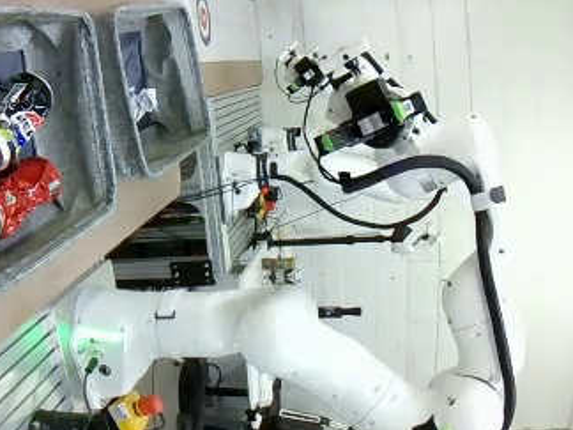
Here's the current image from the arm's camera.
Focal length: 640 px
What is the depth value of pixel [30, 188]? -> 1.9 feet
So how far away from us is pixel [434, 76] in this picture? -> 12.4 feet
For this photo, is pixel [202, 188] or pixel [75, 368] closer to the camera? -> pixel [75, 368]
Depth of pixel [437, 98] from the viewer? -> 12.5 feet
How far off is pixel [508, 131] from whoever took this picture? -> 12.4 feet
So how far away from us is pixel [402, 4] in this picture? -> 12.1 feet
